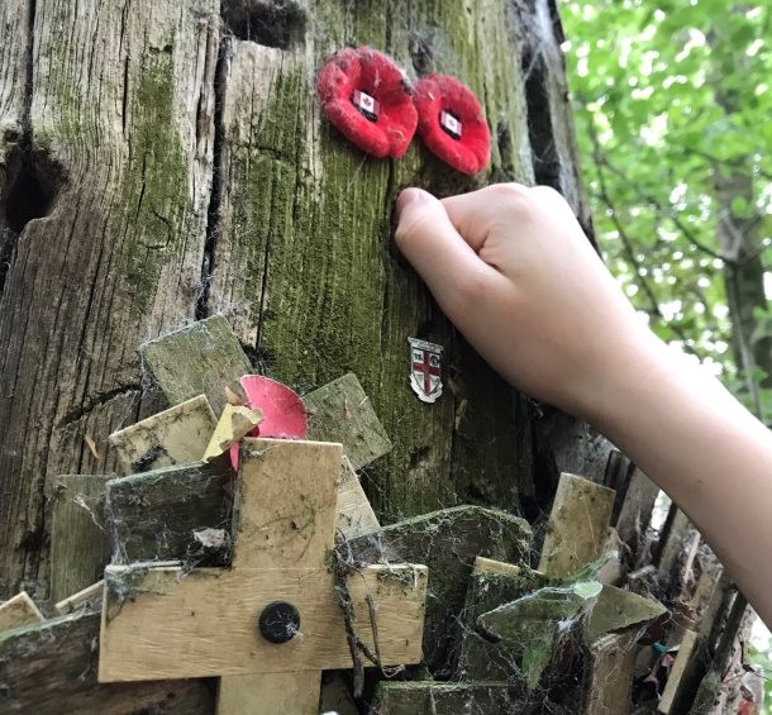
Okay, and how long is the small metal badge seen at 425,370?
About 0.9 inches
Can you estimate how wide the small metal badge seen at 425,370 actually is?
About 0.5 inches
